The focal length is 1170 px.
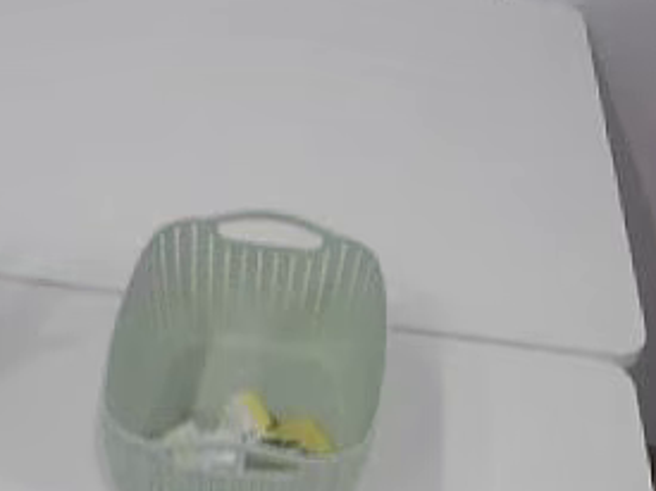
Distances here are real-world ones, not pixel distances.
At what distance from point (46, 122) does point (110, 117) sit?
2.03 inches

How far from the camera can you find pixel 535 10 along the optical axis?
1273 millimetres

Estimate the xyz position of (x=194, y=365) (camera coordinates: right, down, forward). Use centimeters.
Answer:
(-8.8, 8.0, 78.9)

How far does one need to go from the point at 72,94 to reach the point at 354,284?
0.39 metres

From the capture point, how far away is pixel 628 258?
934 mm

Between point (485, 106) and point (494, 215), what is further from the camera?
point (485, 106)

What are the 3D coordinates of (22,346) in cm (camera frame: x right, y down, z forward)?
(-19.7, 6.7, 79.2)

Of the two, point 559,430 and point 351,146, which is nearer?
point 559,430

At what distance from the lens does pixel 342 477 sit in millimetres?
639

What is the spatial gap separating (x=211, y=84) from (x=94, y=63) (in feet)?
0.34

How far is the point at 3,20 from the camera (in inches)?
44.85

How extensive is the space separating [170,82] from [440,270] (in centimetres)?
33.3

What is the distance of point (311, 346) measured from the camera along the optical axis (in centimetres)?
80.6

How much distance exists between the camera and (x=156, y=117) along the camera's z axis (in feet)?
3.40

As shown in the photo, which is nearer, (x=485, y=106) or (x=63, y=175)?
(x=63, y=175)

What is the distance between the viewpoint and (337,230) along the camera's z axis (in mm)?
930

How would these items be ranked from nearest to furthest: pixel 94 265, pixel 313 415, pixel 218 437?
pixel 218 437, pixel 313 415, pixel 94 265

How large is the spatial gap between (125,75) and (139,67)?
1.9 cm

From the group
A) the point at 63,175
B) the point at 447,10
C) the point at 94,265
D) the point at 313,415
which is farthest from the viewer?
the point at 447,10

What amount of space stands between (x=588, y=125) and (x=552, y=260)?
22.5 centimetres

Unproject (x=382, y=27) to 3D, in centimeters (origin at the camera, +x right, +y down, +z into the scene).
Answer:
(5.7, -22.1, 120.6)

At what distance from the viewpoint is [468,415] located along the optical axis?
774mm

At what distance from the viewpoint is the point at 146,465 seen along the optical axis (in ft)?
2.08
